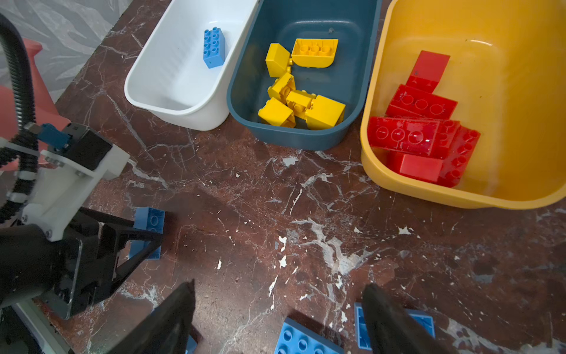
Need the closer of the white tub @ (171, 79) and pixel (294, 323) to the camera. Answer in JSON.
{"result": "pixel (294, 323)"}
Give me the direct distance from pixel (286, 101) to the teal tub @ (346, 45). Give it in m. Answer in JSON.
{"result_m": 0.140}
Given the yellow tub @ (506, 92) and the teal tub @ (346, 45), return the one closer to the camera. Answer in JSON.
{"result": "yellow tub"}
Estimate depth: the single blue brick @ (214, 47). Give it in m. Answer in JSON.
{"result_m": 0.349}
